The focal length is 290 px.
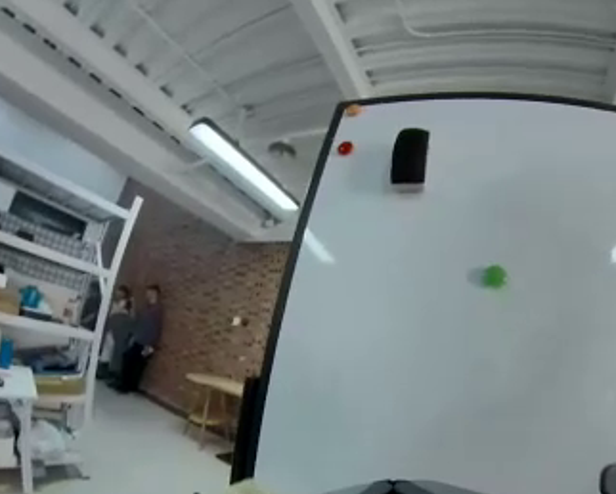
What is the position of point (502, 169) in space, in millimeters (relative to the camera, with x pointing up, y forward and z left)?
(141, 400, -291)

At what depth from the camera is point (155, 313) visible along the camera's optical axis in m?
4.280

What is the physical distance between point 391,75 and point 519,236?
1.861 m

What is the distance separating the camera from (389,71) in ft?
5.931

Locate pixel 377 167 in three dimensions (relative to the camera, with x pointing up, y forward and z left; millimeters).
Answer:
(143, 516, -116)

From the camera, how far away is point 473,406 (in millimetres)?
273

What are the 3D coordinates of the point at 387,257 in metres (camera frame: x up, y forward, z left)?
(-0.013, 0.426, -0.116)

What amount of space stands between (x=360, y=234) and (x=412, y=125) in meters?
0.243

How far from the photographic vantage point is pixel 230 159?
2448mm

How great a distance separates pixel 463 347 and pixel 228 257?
152.31 inches

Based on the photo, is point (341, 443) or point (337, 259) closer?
point (341, 443)

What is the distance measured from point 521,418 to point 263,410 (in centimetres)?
38.4

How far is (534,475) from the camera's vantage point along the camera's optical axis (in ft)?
0.637

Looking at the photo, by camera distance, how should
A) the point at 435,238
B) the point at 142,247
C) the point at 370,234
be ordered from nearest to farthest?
the point at 435,238 < the point at 370,234 < the point at 142,247

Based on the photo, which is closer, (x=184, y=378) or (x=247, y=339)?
(x=247, y=339)

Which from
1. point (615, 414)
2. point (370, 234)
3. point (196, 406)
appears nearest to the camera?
point (615, 414)

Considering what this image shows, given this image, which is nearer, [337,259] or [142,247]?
[337,259]

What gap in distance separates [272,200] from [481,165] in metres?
2.704

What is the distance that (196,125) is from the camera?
2.129m

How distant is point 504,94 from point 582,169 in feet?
0.727

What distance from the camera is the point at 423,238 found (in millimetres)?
411

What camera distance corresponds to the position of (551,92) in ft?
4.442

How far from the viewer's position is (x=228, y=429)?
2.720m
